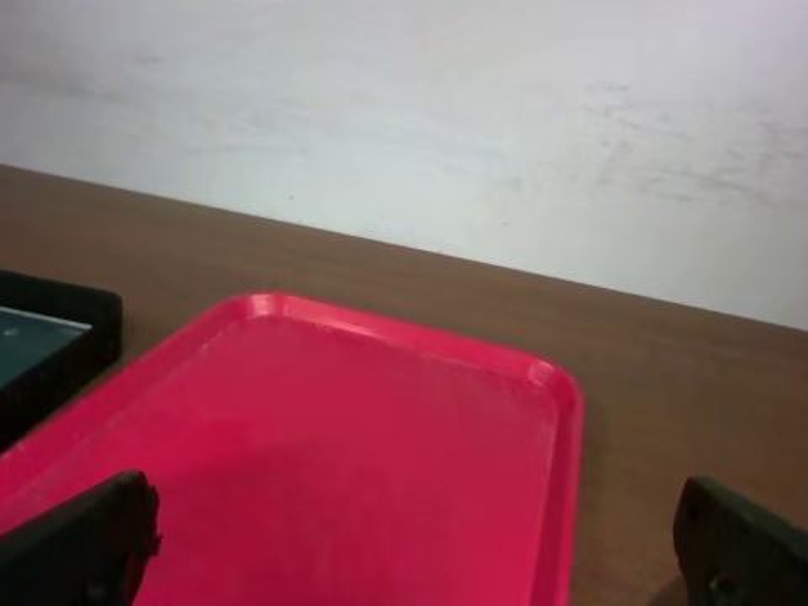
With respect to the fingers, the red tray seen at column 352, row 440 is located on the left.
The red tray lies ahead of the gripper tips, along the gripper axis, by 21 cm.
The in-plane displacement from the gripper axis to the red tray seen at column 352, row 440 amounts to 4 cm to the left and 16 cm down.
